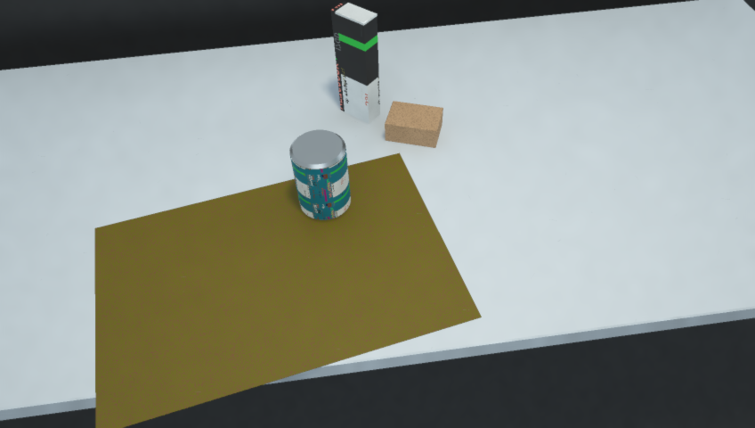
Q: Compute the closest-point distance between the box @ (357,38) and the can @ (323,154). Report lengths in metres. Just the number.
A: 0.14
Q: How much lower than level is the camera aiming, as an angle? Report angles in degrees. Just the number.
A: 50
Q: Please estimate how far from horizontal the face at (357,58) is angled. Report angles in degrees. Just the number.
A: 90
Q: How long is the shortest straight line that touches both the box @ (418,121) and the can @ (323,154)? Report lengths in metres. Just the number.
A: 0.12
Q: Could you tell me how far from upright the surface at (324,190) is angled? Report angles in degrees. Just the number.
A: 0
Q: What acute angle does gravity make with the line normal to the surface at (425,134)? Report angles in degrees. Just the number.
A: 89
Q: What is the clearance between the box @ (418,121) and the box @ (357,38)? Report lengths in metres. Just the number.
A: 0.02
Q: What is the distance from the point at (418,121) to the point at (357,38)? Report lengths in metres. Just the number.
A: 0.15
